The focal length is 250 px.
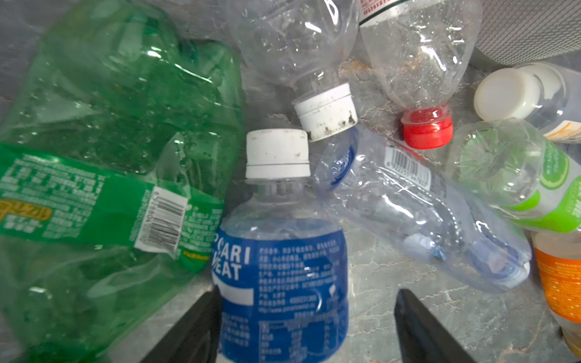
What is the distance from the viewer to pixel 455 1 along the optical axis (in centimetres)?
12.8

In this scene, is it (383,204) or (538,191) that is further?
(538,191)

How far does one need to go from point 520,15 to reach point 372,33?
4.28 inches

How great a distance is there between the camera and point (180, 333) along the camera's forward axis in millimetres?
75

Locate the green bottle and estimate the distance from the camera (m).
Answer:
[109, 140], 0.103 m

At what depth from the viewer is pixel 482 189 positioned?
173 millimetres

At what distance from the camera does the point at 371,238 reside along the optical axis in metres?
0.186

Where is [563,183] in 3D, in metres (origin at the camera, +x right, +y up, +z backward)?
(0.201, -0.001, -0.172)

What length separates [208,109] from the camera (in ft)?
0.354

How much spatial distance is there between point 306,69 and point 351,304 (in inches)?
6.03

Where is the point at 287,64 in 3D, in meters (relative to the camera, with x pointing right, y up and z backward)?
(-0.001, 0.052, -0.114)

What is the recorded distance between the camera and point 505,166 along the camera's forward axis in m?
0.163

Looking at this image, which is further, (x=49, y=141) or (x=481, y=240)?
(x=481, y=240)

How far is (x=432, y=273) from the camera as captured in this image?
20.8 cm

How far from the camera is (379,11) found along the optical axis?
130mm

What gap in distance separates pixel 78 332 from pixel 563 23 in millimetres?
295

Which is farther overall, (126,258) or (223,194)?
(223,194)

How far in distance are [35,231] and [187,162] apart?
54 millimetres
